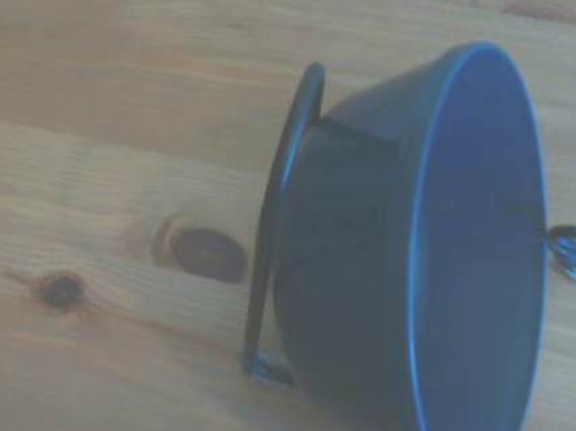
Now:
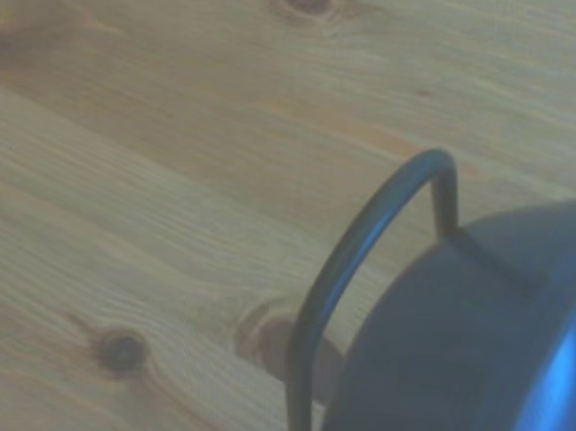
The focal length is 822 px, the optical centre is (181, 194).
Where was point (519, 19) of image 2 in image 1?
out of view
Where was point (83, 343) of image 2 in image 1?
[25, 293]
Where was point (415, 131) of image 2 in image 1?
[241, 57]
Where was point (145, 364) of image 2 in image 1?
[83, 293]
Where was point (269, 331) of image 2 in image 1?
[175, 239]
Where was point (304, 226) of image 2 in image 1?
[178, 152]
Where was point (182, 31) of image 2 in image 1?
[24, 11]
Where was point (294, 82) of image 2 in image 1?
[134, 37]
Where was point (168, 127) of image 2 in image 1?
[38, 97]
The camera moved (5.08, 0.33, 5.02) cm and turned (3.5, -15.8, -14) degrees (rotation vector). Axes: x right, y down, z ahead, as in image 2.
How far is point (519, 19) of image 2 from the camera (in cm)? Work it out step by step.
Same point in image 1: out of view, so can't triangulate
Estimated depth ≈ 29.2 cm
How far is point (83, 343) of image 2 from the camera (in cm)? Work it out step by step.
Same point in image 1: (25, 293)
Lens distortion: small
Without the rotation = (25, 293) rotated by (-3.5, 15.8, 14) degrees = (226, 329)
Parallax in x = 226 - 83 = 143 px
Pixels from centre = 226 - 181 = 45 px
Depth = (focal length * move right - pixels from centre * move ahead) / parallax = (822 * 5.08 - 45 * 5.02) / 143 = (4175.76 - 225.9) / 143 = 3949.86 / 143 = 27.6 cm
